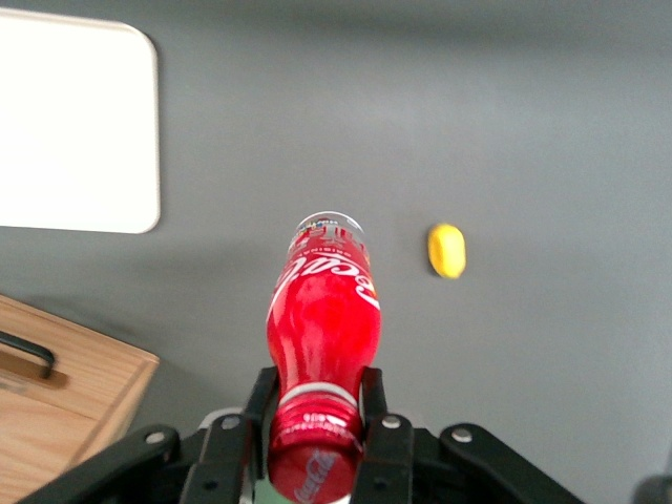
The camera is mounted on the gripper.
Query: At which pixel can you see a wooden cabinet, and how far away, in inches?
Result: (63, 403), 18.3 inches
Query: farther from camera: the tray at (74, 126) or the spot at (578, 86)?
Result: The spot at (578, 86)
